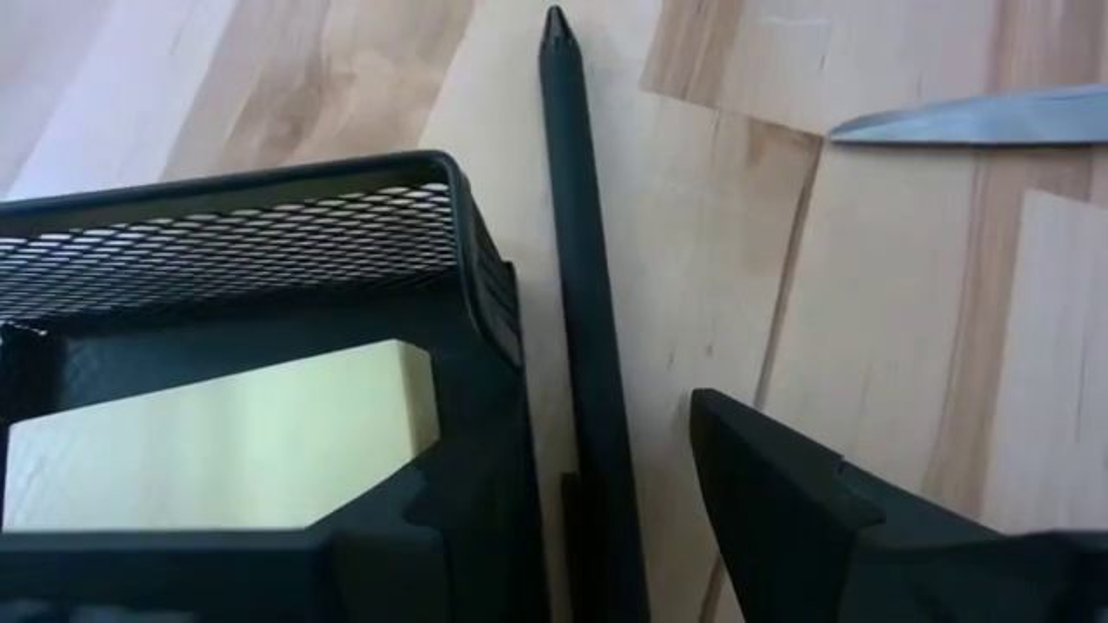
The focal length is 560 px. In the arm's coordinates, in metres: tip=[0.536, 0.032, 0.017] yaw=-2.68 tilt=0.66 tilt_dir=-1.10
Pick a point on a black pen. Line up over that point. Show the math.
Black pen: at (586, 296)
Going straight down, the gripper lands at: (610, 414)
Gap right in the image ≈ -0.005 m
Gap up in the image ≈ 0.022 m
Image right, in the arm's axes = (cos(yaw), sin(yaw)) = (cos(-2.68), sin(-2.68)) = (-0.895, -0.445)
Image up, in the arm's axes = (-sin(yaw), cos(yaw)) = (0.445, -0.895)
Move = gap right · image right + gap up · image up = -0.005 · (-0.895, -0.445) + 0.022 · (0.445, -0.895) = (0.014, -0.017) m
Goal = tip + move = (0.536, 0.032) + (0.014, -0.017) = (0.550, 0.015) m
Distance to move = √(0.014² + (-0.017)²) = 0.022 m
Lined up before moving (within 0.02 m)? 0.022 ≥ 0.02, so no
